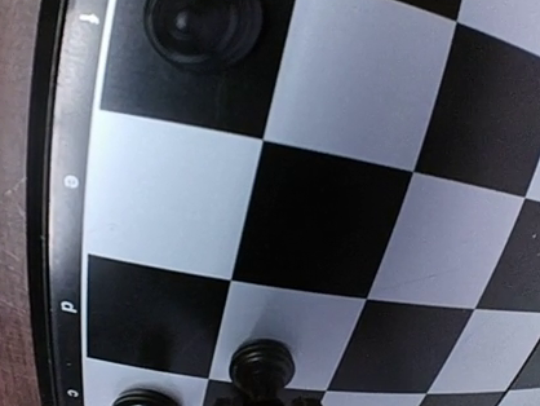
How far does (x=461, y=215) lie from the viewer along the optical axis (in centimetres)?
9.1

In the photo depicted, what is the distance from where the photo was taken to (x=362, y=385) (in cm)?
11.0

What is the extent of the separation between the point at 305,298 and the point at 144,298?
1.41 inches

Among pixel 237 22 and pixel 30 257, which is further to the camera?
pixel 30 257

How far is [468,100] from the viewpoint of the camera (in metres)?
0.08

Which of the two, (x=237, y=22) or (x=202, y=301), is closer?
(x=237, y=22)

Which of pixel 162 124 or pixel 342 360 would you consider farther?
pixel 342 360

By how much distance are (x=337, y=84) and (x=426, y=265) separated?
0.05m

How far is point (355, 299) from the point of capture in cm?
9.8

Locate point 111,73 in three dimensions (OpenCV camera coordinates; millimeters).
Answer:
(-29, -23, 73)

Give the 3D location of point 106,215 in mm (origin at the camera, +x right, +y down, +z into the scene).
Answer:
(-33, 3, 84)

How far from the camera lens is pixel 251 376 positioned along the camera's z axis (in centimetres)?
9.6

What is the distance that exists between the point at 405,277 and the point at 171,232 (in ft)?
0.17

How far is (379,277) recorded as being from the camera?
0.10 meters

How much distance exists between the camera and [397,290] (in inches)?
3.85

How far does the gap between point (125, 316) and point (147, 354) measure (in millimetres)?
13

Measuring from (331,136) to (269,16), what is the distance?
0.082 ft

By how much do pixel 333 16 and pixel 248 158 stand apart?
0.03m

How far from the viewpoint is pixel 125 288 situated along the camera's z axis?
0.301 feet

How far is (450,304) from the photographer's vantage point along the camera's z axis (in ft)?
0.33

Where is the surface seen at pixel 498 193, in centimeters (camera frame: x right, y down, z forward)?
(5.1, -0.2, 9.0)
